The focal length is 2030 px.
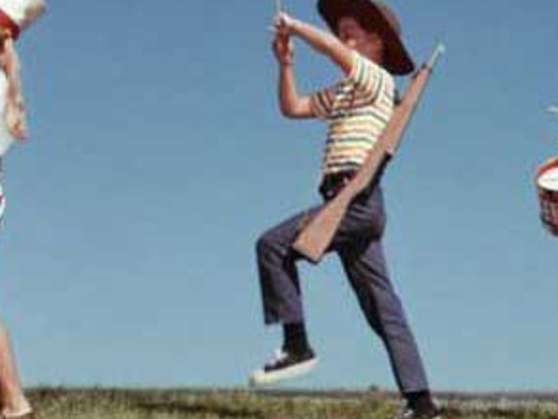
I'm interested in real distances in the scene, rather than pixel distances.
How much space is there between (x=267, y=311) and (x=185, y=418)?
0.94 metres

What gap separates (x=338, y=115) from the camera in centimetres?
1188

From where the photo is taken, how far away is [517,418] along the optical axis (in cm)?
1246

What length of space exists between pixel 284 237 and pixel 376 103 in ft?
3.12

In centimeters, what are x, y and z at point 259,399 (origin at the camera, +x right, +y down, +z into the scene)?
(-12, 135, 1469)

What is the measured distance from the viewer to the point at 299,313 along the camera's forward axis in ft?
38.3

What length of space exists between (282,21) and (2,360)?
96.4 inches

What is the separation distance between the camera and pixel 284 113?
12.0 metres

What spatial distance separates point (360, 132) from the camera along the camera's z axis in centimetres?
1179

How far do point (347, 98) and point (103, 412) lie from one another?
2458mm

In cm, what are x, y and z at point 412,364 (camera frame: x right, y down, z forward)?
(78, 91, 1188)

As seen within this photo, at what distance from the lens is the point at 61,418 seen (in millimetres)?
11892

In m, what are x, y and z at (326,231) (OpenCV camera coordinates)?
(0.27, 0.12, 11.58)

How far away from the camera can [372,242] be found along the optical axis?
1182 cm

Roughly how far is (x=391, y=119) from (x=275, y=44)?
0.80 metres

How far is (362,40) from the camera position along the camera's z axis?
12.3 meters

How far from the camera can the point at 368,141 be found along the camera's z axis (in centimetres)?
1179
